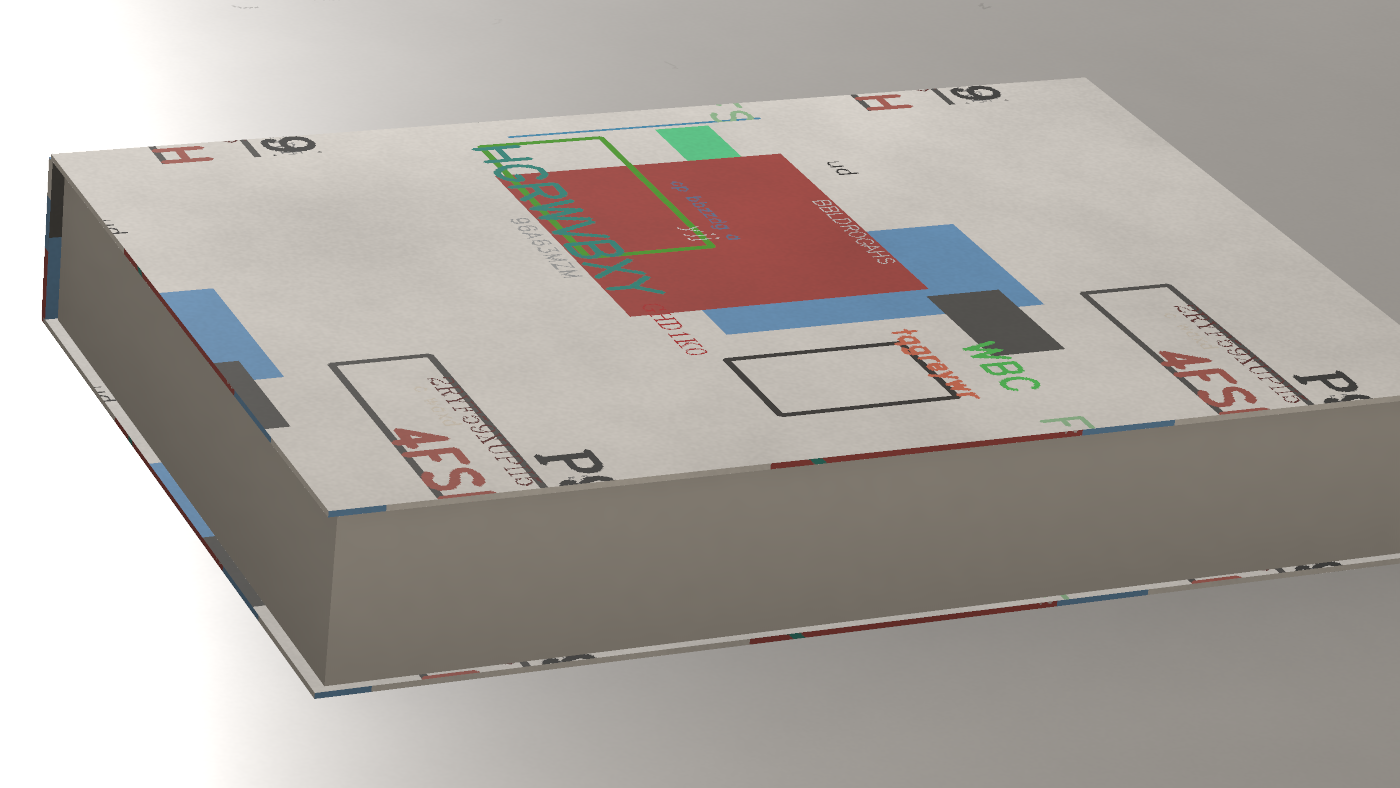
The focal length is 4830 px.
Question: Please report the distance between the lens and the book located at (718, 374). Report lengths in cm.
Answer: ~73.2 cm

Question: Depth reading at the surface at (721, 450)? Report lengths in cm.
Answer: ~70.8 cm

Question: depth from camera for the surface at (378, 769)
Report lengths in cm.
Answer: ~67.4 cm

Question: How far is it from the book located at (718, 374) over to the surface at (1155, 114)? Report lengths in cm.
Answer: ~22.4 cm

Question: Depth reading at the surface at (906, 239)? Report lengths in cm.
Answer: ~78.7 cm

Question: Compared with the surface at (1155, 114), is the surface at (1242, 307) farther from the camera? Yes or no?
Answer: no

